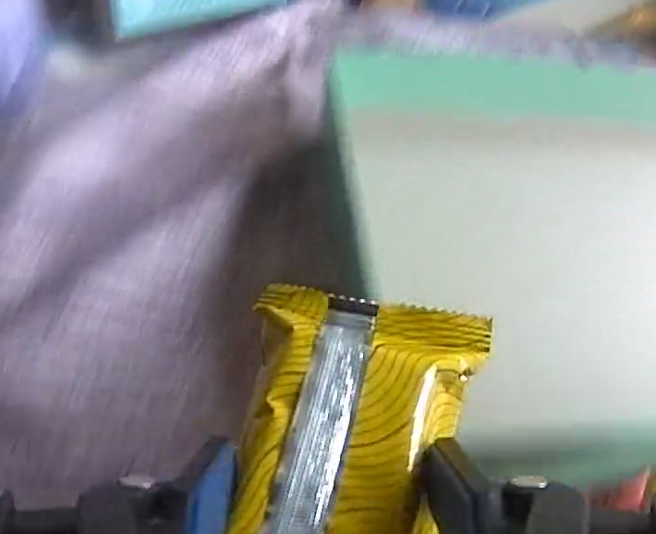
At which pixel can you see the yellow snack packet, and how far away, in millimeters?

(349, 433), 141 millimeters

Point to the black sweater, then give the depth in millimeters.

not in the image

